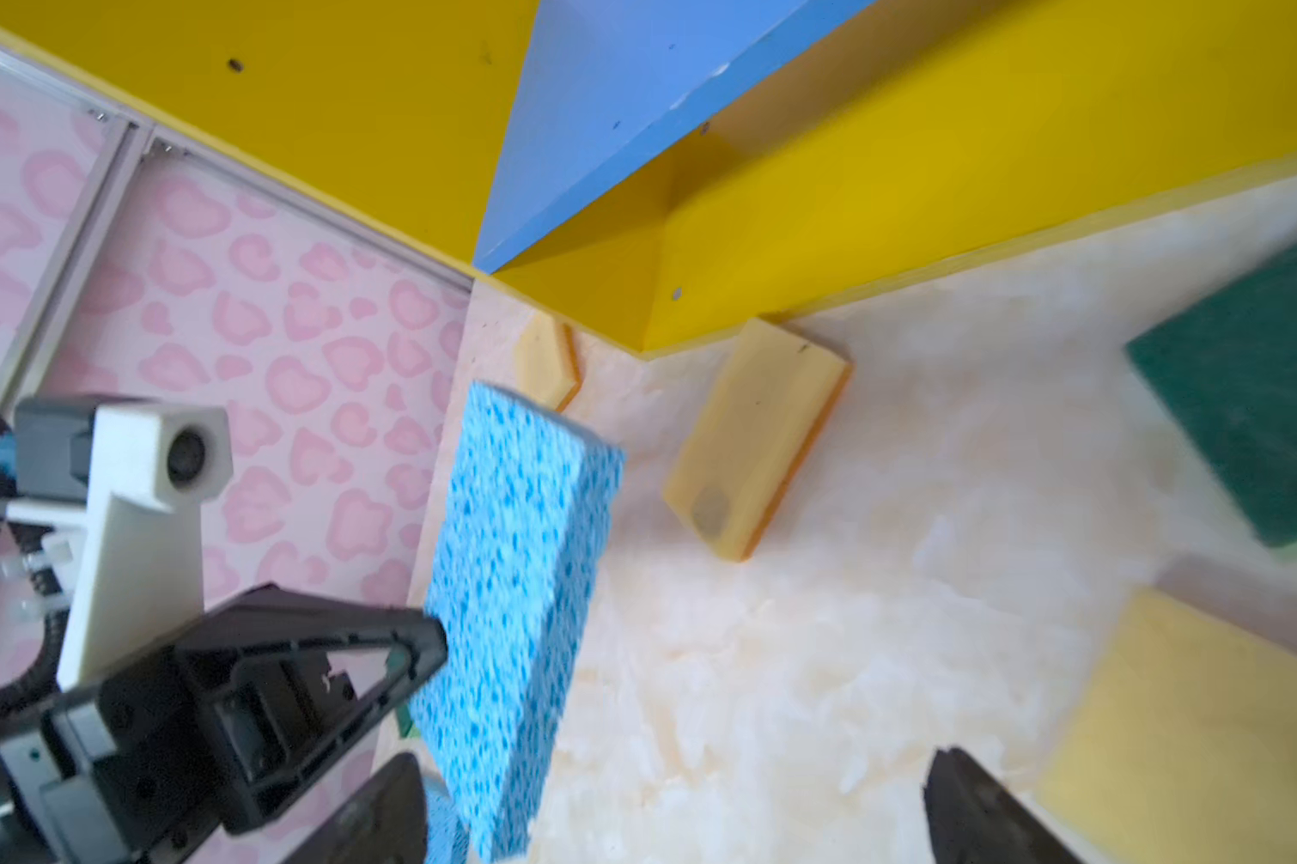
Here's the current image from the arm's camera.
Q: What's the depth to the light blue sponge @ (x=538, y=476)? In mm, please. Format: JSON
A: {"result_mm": 162}
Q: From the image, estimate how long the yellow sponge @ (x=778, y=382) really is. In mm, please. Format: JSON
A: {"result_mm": 111}
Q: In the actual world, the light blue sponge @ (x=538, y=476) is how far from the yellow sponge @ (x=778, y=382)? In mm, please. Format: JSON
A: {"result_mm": 170}
